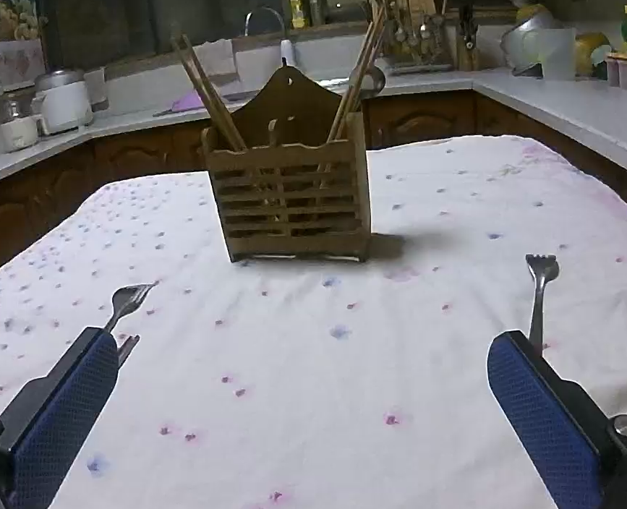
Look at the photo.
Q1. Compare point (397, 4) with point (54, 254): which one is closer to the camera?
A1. point (54, 254)

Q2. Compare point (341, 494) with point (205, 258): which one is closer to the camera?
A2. point (341, 494)

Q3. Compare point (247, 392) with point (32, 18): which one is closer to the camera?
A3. point (247, 392)

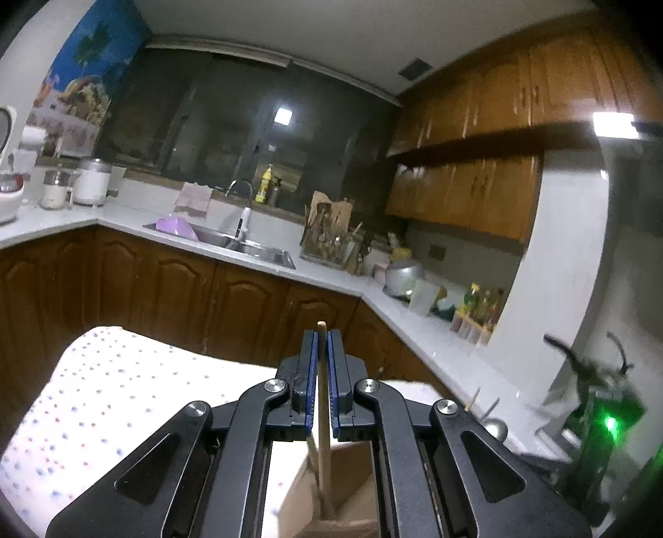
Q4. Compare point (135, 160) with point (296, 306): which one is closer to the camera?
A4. point (296, 306)

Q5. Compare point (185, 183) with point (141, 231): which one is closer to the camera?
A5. point (141, 231)

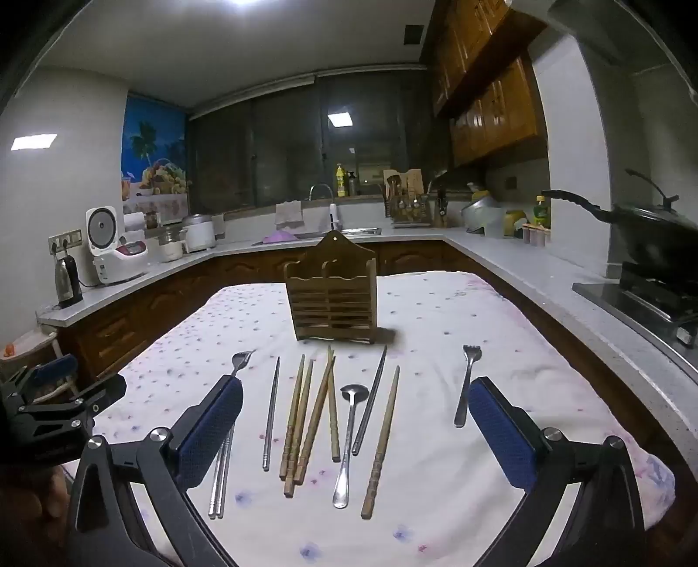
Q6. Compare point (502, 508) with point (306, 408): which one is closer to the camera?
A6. point (502, 508)

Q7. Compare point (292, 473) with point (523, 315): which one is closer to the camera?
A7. point (292, 473)

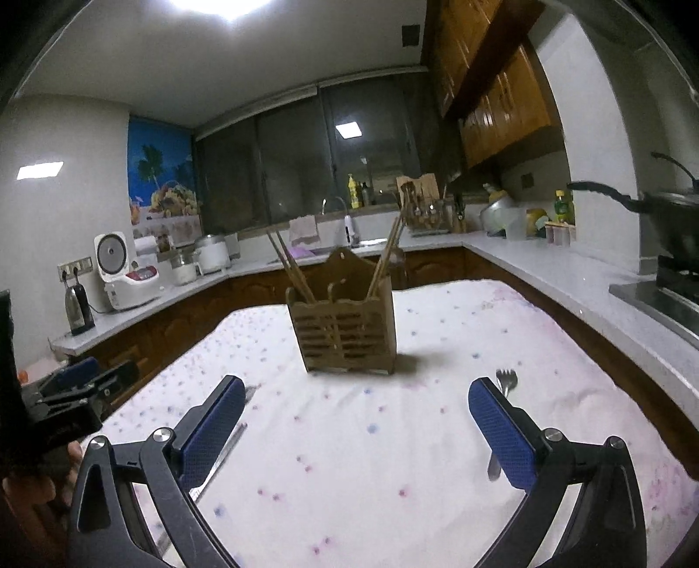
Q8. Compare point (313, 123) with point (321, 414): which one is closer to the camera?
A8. point (321, 414)

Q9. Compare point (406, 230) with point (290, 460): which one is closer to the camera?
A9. point (290, 460)

